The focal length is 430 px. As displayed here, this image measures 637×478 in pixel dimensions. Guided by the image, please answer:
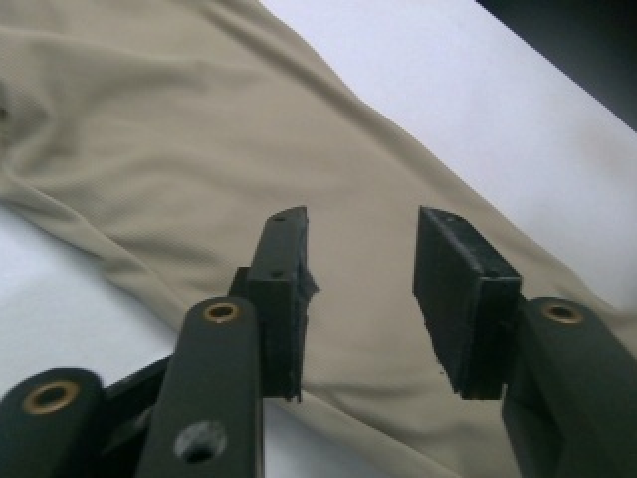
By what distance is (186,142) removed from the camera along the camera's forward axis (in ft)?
0.643

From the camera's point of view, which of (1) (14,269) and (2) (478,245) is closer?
(2) (478,245)

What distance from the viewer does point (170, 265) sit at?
0.537 feet

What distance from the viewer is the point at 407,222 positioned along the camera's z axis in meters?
0.230

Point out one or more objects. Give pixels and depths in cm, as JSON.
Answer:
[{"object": "cloth", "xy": [156, 150], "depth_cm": 18.7}]

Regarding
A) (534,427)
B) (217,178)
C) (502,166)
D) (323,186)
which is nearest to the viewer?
(534,427)

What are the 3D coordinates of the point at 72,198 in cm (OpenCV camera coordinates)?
(-9.2, -1.5, 16.1)

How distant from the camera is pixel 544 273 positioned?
253 mm

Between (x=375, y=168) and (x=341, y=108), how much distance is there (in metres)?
0.044

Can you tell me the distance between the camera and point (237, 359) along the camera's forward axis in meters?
0.060

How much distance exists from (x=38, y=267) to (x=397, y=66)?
0.255 meters

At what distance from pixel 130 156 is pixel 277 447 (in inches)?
5.05

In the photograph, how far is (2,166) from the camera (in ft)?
0.512

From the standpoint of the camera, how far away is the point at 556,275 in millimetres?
256

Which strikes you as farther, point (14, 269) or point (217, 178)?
point (217, 178)

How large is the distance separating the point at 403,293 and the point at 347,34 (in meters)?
0.192

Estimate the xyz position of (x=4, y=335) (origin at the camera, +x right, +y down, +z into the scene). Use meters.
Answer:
(-0.096, 0.030, 0.131)

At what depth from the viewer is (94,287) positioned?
149 mm
